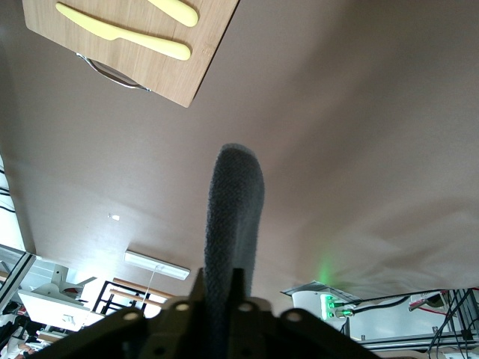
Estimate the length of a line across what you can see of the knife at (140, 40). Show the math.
Real size ≈ 16.8 cm
Endpoints: (63, 14), (189, 57)
Size in the image = √((189 − 63)² + (57 − 14)²) = 133 px
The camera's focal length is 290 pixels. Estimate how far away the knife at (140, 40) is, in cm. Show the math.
Depth = focal length × real size ÷ size in the image = 290 × 16.8 ÷ 133 = 36.6 cm
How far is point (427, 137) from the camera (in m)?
0.430
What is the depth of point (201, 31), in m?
0.357
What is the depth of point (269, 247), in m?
0.803
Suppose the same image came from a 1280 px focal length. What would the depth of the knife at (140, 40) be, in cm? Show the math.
Depth = focal length × real size ÷ size in the image = 1280 × 16.8 ÷ 133 = 161.7 cm
